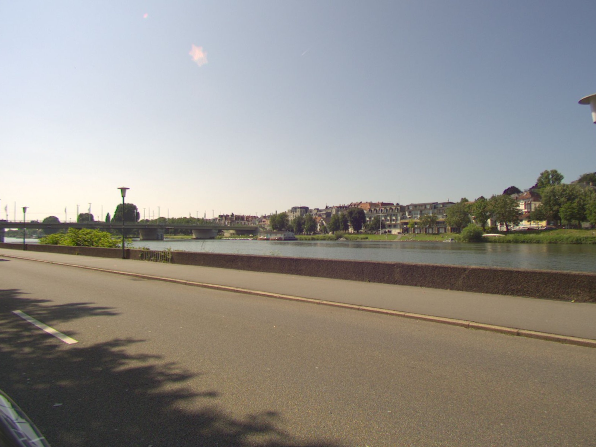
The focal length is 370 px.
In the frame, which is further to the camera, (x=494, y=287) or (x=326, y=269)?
(x=326, y=269)

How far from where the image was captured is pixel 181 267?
1666cm

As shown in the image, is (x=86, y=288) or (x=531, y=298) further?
(x=86, y=288)

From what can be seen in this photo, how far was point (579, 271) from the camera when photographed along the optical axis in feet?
24.6

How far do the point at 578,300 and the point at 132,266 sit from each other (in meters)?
16.9

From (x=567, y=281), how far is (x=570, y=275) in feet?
0.44

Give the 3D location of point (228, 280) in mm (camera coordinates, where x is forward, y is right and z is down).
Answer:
(11802, -2199, 1755)

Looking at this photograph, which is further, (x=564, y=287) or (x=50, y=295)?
(x=50, y=295)

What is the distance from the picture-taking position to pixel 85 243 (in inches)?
1107

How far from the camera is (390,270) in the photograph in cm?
1005

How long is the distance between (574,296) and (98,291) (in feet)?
37.3

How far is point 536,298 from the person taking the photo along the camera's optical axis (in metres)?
7.75

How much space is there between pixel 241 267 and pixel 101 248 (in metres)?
16.5

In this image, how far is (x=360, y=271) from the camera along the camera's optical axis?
10.7m

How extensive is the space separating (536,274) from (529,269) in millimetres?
309

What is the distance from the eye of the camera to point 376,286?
9.97 metres

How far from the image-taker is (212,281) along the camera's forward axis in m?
11.5

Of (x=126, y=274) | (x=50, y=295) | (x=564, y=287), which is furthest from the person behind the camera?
(x=126, y=274)

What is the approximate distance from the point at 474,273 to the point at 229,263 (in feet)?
30.0

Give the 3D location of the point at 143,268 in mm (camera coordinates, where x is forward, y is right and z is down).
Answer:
(16313, -6718, 1909)

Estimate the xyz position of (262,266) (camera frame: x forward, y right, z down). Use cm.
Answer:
(1342, -127, 152)

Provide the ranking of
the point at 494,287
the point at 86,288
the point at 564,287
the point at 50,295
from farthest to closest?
the point at 86,288, the point at 50,295, the point at 494,287, the point at 564,287

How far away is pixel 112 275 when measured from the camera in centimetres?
1489
